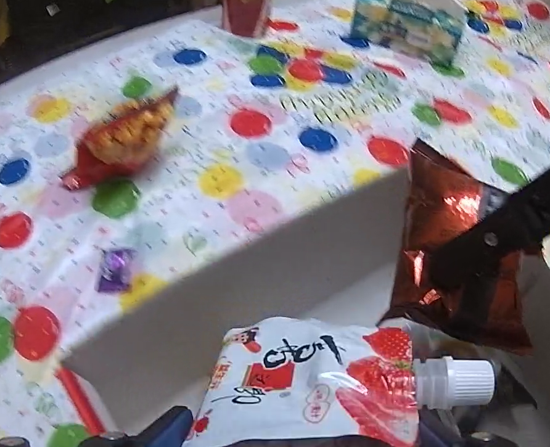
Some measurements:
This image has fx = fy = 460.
Input: At what distance from the camera does the spot at (254, 356) appear in mm? No need to be exact. Number only.
Output: 135
Input: What's nearer the camera in this picture, the spot at (451, 211) or the spot at (180, 327)?
Output: spot at (451, 211)
Input: How far is the spot at (252, 196) from where the picture was taken in mm? No need to be exact. Number only.
Output: 410
Input: Estimate, in the real 3D scene, the distance from the spot at (451, 211) to the spot at (180, 327). Report lengths in mm. No need to be exact. Number only.
Output: 153
Input: Depth of the spot at (402, 409) from the viewer in mm? No need to be exact. Number only.
Output: 114
